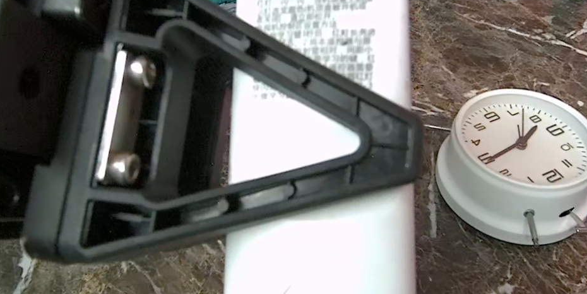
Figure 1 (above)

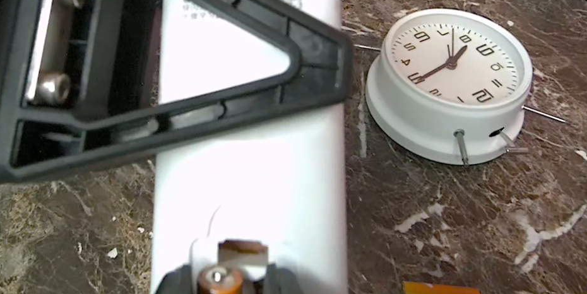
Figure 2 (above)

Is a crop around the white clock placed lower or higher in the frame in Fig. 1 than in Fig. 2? lower
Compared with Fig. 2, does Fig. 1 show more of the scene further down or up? up
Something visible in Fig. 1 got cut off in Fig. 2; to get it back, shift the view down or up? up
